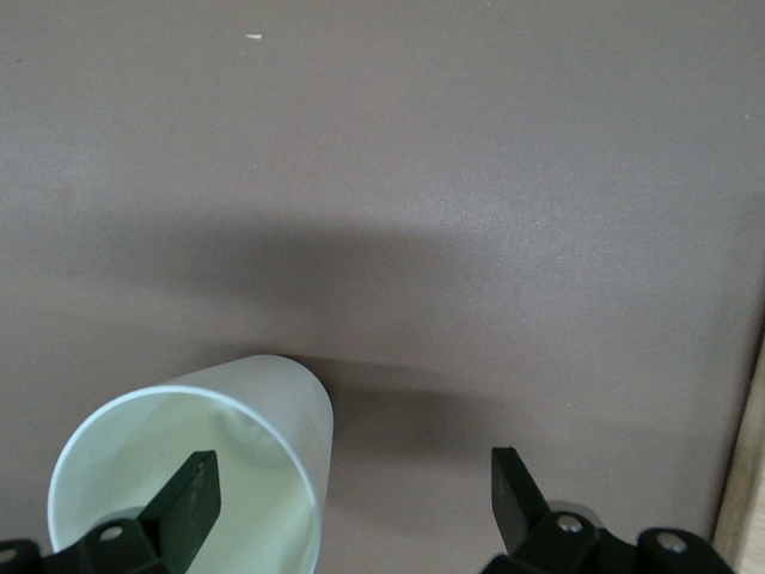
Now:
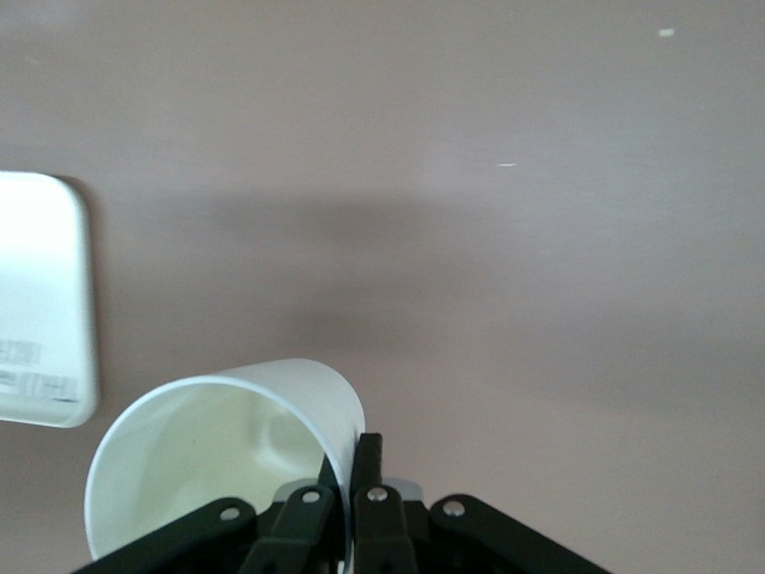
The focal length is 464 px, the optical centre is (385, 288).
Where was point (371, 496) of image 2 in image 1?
on the gripper
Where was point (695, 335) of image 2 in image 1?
[549, 350]
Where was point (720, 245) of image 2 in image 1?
[592, 201]
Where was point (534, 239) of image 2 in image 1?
[298, 165]
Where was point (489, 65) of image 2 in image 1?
out of view
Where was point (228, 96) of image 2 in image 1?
out of view
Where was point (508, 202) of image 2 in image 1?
[259, 98]
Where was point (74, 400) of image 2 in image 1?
out of view
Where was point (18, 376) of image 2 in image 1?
out of view
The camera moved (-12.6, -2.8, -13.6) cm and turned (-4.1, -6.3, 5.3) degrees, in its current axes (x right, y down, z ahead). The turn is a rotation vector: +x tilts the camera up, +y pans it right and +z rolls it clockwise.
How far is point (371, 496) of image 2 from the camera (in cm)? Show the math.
In image 1: it moves with the camera, so can't triangulate
Estimated depth ≈ 11.6 cm
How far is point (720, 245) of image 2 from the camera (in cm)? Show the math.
In image 1: (592, 201)
Lens distortion: small
Corrected for the turn = (592, 201) rotated by (4.1, 6.3, -5.3) degrees = (650, 137)
Parallax in y = 137 - 245 = -108 px
Pixels from centre = 137 - 288 = -151 px
Depth = (focal length × move down - pixels from centre × move ahead) / parallax = (464 × (-2.8) - (-151) × (-13.6)) / (-108) = (-1299.2 - 2053.6) / (-108) = -3352.8 / (-108) = 31.0 cm
